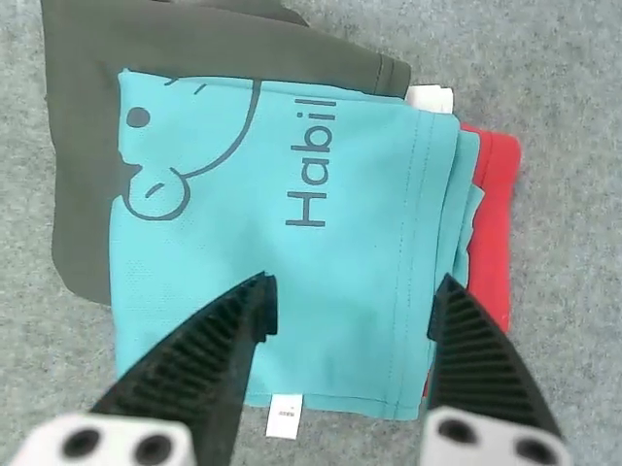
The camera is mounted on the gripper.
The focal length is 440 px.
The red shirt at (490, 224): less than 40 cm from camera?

yes

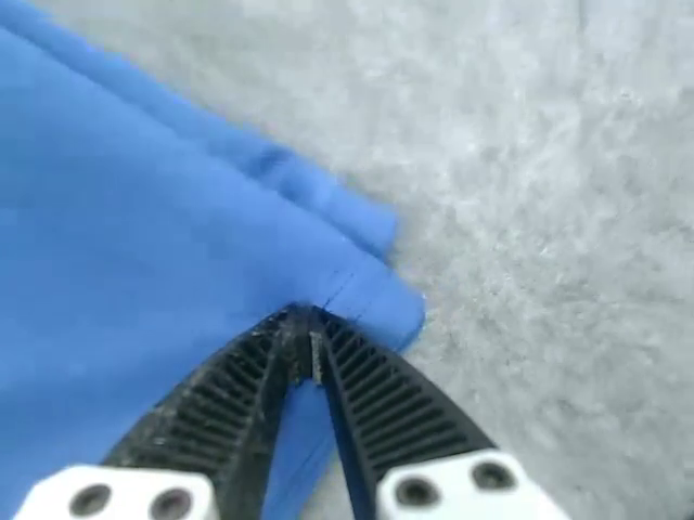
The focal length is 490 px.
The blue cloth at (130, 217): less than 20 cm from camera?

yes

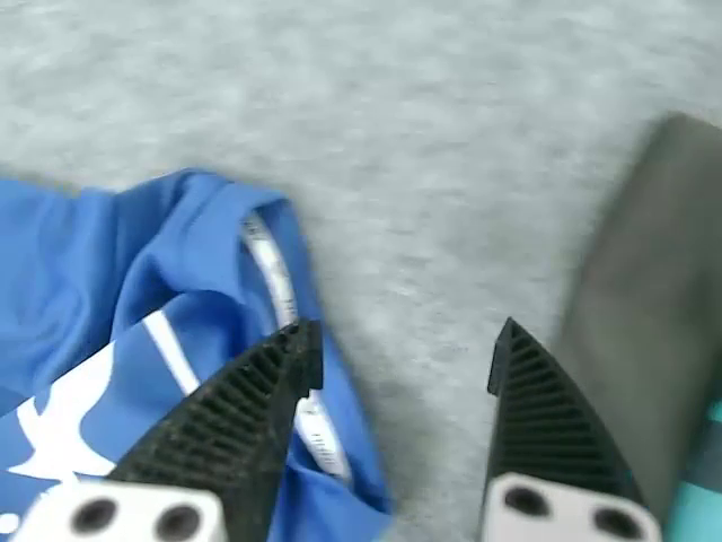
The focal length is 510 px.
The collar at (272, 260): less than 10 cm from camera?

no

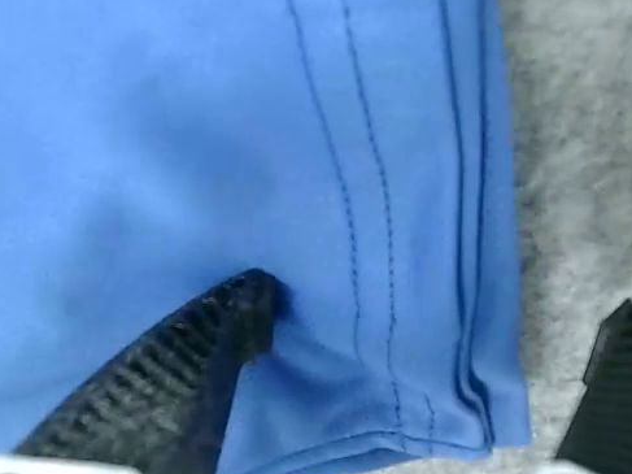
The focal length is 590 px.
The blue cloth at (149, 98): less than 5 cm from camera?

no

